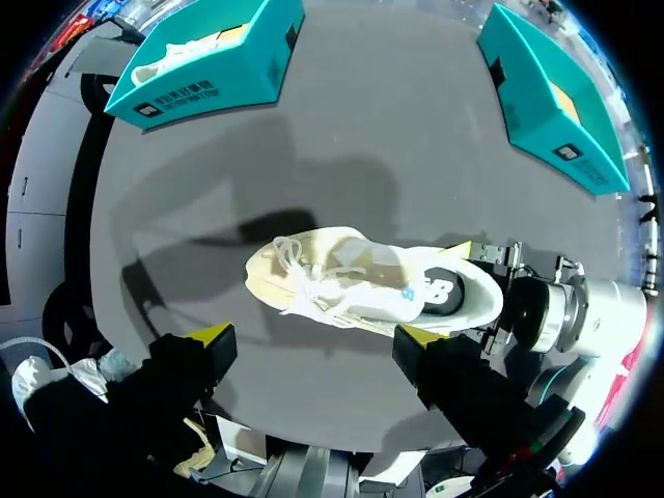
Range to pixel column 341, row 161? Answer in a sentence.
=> From the lens, pixel column 341, row 161 is about 11 in away.
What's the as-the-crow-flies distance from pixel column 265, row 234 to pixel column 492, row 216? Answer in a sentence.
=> The distance from pixel column 265, row 234 to pixel column 492, row 216 is 13 in.
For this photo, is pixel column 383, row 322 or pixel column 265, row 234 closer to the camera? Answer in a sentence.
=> Weighing pixel column 383, row 322 against pixel column 265, row 234 for camera distance, the nearer is pixel column 383, row 322.
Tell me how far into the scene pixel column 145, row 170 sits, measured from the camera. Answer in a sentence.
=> Measured from the camera, pixel column 145, row 170 is 13 in away.
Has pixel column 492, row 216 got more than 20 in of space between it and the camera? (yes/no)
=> no
